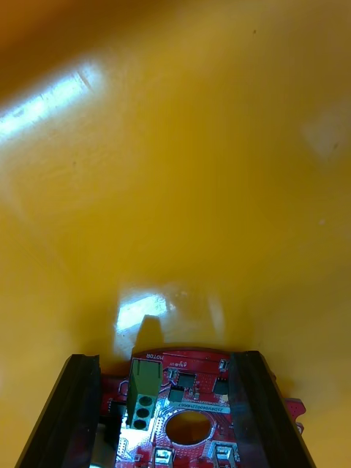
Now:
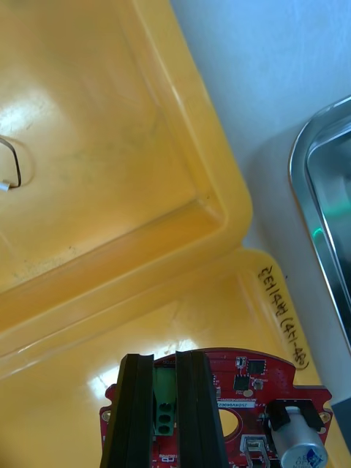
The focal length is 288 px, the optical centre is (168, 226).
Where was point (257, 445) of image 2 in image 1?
moved
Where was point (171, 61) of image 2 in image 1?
out of view
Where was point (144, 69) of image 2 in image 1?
out of view
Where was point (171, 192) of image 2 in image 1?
out of view
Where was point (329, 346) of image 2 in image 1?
out of view
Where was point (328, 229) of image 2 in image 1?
out of view
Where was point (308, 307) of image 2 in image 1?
out of view
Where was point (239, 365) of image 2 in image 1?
moved
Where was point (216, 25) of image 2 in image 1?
out of view
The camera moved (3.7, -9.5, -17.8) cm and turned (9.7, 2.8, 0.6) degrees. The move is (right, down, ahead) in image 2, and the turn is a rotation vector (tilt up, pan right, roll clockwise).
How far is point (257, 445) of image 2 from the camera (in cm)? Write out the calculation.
Same point in image 1: it moved, so can't triangulate
Estimated depth ~ 11.2 cm
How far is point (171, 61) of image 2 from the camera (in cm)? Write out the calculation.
Same point in image 1: out of view, so can't triangulate
Estimated depth ~ 13.6 cm
